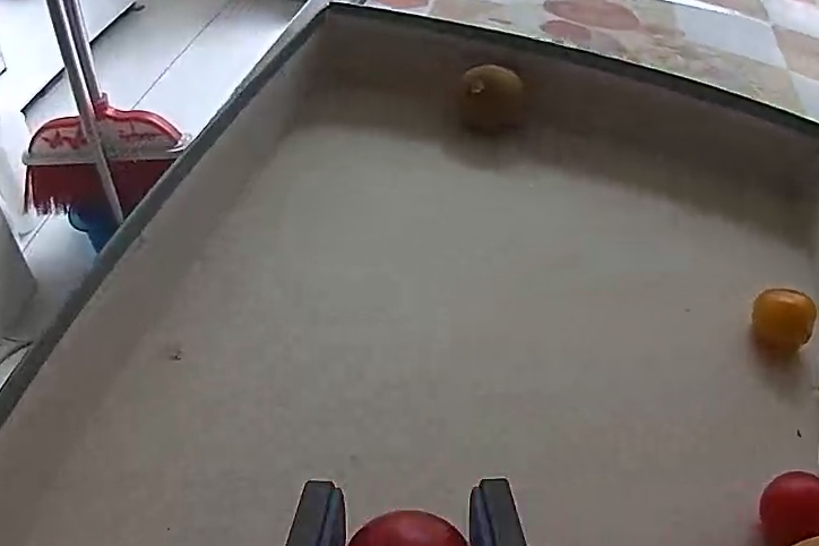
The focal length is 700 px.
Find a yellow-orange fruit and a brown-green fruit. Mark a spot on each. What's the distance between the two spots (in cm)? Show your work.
Yellow-orange fruit: at (781, 318), depth ≈ 19.2 cm
Brown-green fruit: at (490, 96), depth ≈ 25.0 cm
Gap across the image ≈ 11.7 cm
Depth gap = 25.0 − 19.2 = 5.8 cm
Total distance = √(gap across the image² + depth gap²) = √(11.7² + 5.8²) = 13.1 cm
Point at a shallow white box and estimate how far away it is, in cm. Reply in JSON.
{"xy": [356, 272], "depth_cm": 21.3}
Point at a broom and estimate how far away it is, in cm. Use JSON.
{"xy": [84, 138], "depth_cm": 79.1}
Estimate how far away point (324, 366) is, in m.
0.190
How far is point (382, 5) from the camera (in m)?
0.338
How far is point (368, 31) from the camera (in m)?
0.260
